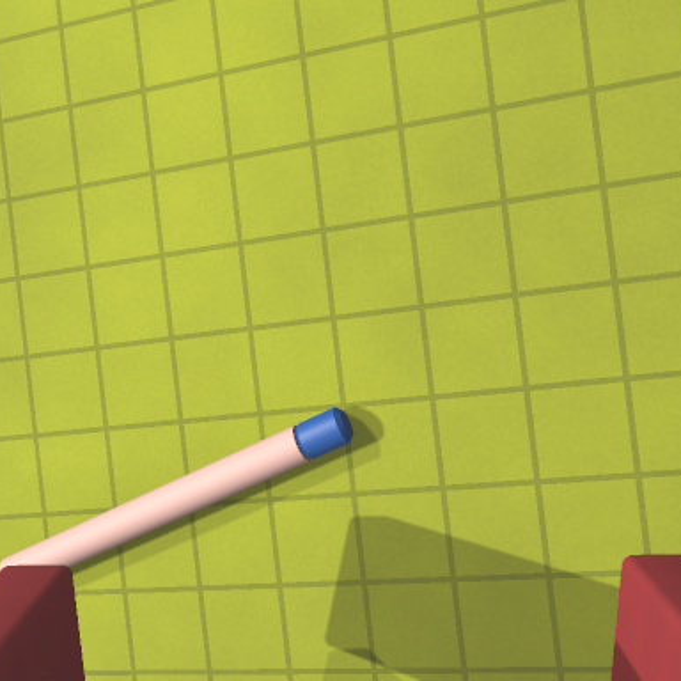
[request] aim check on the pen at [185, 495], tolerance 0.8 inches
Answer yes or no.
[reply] no
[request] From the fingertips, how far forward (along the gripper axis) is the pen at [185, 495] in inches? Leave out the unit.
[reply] 1.3
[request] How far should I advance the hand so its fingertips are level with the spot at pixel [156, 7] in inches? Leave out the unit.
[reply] 2.4
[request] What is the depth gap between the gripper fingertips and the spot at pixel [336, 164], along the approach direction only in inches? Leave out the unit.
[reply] 1.8
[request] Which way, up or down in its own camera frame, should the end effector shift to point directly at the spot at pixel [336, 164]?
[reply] up
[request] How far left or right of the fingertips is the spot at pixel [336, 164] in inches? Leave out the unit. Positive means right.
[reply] -0.1
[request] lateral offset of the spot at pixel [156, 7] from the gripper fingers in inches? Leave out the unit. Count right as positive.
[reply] -1.6
